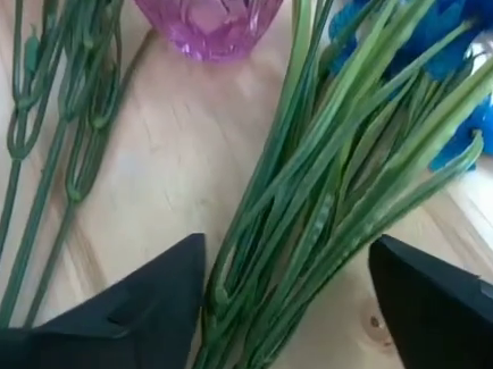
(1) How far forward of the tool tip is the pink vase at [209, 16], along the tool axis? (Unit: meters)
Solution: I'd say 0.044m.
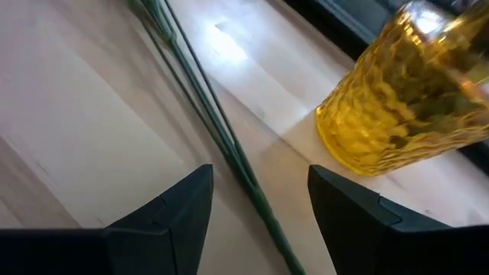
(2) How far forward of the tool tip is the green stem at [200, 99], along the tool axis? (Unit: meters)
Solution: I'd say 0.033m.
